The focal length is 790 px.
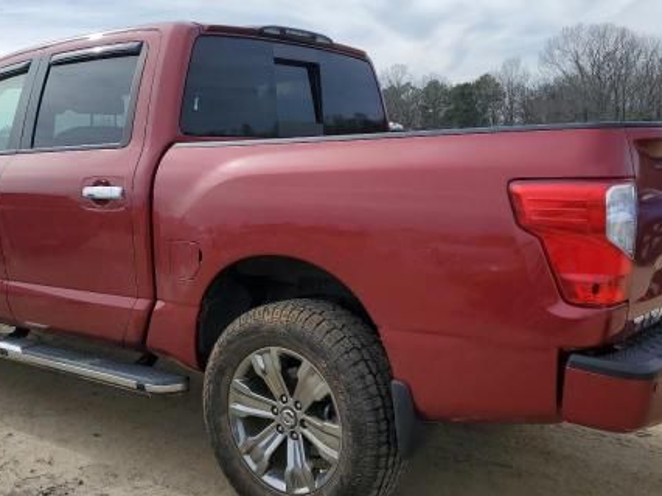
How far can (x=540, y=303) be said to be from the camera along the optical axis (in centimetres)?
242

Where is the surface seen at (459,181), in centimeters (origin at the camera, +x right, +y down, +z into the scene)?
(40, -21, 254)

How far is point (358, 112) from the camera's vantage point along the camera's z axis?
468cm

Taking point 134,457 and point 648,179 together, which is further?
point 134,457

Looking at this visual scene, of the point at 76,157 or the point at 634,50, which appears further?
the point at 634,50

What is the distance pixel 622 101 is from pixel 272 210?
2704cm

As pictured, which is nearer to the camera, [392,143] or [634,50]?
[392,143]

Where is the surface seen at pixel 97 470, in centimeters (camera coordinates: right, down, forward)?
(-110, 104, 364)

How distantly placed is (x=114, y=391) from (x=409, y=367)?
2662 mm

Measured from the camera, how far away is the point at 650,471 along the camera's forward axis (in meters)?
3.74

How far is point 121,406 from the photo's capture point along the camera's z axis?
4513mm

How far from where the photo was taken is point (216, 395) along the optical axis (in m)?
3.21

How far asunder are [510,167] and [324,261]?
0.76 m

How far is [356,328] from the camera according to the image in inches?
115

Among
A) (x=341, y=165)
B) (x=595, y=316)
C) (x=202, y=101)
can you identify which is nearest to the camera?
(x=595, y=316)

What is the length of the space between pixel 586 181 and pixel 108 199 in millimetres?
2084

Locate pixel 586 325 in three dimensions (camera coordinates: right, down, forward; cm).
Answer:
(75, 23, 238)

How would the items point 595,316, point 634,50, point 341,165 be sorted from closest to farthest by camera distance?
point 595,316
point 341,165
point 634,50

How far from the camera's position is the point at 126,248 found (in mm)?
3485

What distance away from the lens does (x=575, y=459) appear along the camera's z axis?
12.7 feet

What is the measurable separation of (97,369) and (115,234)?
64 centimetres

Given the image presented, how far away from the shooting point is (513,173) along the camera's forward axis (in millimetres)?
2448

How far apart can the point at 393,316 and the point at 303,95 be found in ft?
6.11
